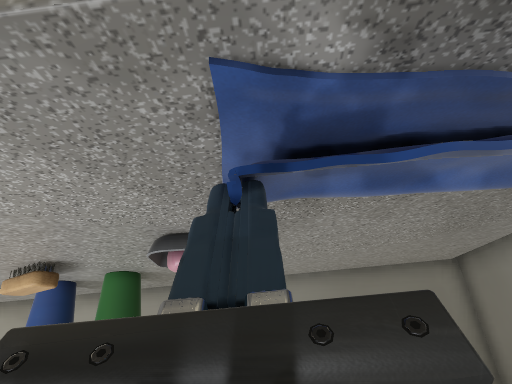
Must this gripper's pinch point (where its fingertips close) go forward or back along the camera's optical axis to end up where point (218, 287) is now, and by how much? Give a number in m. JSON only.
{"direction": "back", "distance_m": 0.067}

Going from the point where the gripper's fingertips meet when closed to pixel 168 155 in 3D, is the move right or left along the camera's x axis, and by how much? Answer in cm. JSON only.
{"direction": "left", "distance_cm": 5.1}

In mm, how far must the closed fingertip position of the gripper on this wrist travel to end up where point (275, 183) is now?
72

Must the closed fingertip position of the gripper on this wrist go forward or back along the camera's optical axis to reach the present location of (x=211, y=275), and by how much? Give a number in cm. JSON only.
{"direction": "back", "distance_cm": 6.3}

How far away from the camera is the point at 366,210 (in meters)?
0.329

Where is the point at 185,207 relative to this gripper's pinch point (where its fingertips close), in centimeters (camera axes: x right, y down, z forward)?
(-5.8, 0.7, 12.8)

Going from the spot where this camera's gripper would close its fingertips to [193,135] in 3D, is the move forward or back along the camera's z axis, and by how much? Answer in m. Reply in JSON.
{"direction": "forward", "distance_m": 0.029}

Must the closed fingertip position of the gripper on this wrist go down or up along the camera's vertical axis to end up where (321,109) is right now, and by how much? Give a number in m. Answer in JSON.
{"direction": "up", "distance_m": 0.052}

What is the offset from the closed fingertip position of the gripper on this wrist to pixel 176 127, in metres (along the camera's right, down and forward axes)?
(-0.039, -0.045, 0.021)

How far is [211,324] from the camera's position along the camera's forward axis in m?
0.062

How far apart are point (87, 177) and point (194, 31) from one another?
0.147 metres

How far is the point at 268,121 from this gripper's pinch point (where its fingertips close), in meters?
0.052

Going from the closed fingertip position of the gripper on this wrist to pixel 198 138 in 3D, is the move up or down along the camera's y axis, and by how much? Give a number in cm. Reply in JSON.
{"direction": "up", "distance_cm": 4.0}

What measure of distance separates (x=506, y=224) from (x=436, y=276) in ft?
0.828

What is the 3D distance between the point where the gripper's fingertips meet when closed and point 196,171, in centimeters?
8.1

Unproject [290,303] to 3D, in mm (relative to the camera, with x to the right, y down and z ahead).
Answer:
(7, 24, 65)

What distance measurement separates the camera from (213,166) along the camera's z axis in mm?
218

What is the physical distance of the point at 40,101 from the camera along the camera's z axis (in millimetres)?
148

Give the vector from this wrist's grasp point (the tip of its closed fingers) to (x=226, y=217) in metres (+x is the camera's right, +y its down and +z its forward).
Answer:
(-0.004, 0.003, -0.035)

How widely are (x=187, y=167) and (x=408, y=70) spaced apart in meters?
0.148
